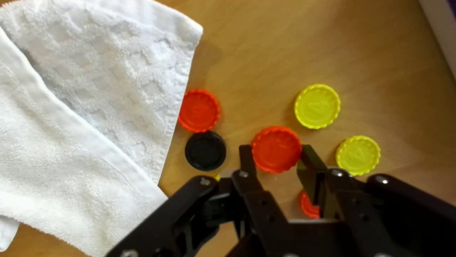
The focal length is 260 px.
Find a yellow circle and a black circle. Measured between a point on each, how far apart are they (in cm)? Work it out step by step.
Yellow circle: at (317, 102), depth ≈ 18.6 cm
Black circle: at (205, 146), depth ≈ 19.7 cm
Difference across the image ≈ 8.7 cm
Depth difference = 19.7 - 18.6 = 1.1 cm
Total distance = √(difference across the image² + depth difference²) = √(8.7² + 1.1²) = 8.8 cm
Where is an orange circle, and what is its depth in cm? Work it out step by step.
Location: (200, 109)
Edge pixels: (194, 132), (206, 90)
Apparent size = √((206 - 194)² + (132 - 90)²) = 44 px
True size ≈ 3.2 cm
Distance = focal length · true size / apparent size = 260 · 3.2 / 44 = 18.9 cm
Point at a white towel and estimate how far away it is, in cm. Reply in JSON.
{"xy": [108, 49], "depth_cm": 15.3}
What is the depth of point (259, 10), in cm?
16.8
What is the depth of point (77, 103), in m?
0.184
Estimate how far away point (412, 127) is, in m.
0.194
